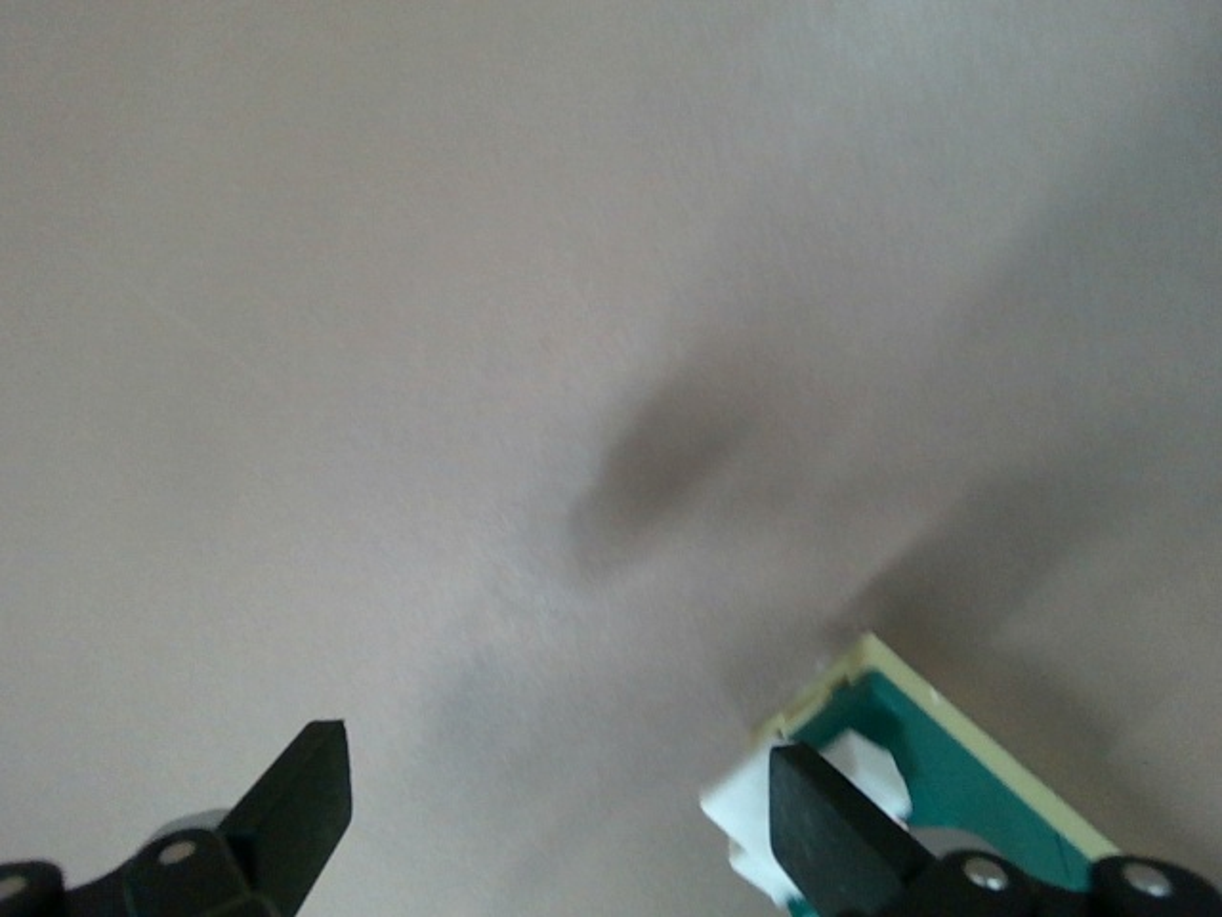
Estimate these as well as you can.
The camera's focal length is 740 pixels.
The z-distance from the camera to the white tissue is 172 mm.
